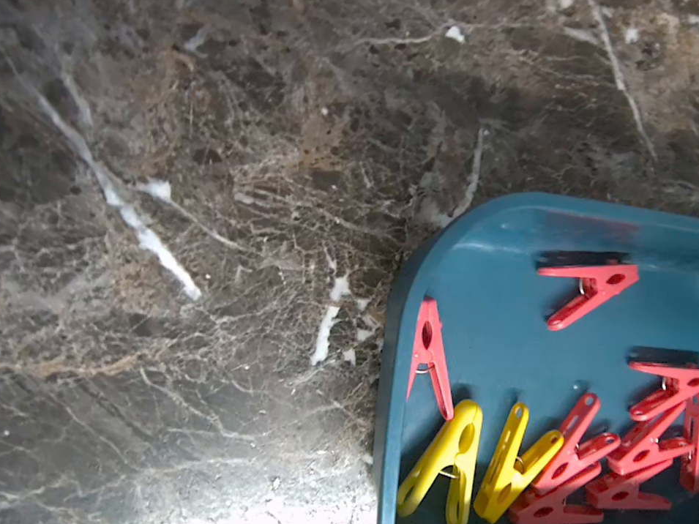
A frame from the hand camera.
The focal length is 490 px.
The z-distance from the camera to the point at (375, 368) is 23.0 centimetres.
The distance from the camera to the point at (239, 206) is 21.8 centimetres.
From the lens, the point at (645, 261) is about 24.6 centimetres away.
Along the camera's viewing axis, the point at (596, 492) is 24.0 centimetres out.
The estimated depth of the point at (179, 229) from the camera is 21.4 centimetres.
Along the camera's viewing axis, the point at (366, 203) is 22.6 centimetres out.
